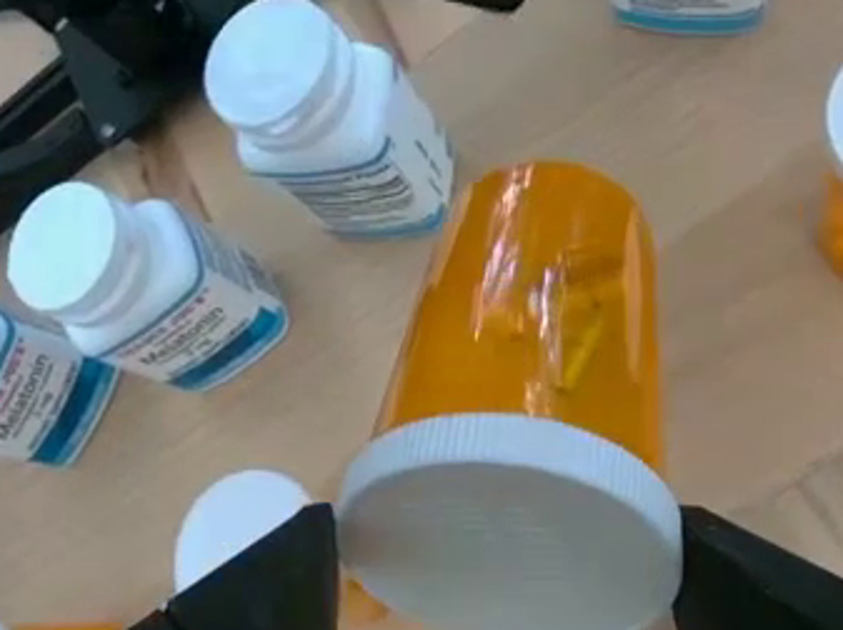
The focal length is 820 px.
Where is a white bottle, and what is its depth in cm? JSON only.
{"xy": [323, 108], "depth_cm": 22.1}
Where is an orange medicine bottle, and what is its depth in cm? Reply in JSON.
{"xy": [506, 506], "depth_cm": 9.7}
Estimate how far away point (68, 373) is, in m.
0.29
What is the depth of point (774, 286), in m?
0.24
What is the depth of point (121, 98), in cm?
52.2
